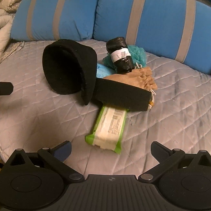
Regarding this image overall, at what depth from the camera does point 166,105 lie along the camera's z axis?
0.854 ft

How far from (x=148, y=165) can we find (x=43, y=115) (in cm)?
23.0

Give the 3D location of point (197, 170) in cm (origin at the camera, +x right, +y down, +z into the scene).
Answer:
(5.8, 4.0, 5.2)

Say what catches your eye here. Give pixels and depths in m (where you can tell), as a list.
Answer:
- tan pouch (144, 78): 0.259 m
- black foam block (123, 95): 0.212 m
- green wipes pack (108, 128): 0.201 m
- teal mesh puff (137, 55)
- white band (121, 56)

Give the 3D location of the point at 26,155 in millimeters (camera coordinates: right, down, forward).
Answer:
(-63, 38, 75)

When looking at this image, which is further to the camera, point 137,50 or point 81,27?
point 81,27

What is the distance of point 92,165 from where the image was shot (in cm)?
18.0

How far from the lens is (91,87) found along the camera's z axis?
0.661 feet

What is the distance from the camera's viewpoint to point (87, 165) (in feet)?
0.590

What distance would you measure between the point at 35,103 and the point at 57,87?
0.233 feet

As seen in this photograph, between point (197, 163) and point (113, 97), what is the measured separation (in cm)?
17.1

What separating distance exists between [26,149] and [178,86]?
0.414 metres

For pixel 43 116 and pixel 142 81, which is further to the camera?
pixel 142 81

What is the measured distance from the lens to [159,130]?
216mm

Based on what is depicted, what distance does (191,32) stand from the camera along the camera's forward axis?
1.018ft

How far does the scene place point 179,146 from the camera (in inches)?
7.61

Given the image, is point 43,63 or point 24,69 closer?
point 43,63

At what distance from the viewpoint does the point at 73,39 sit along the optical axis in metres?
0.508
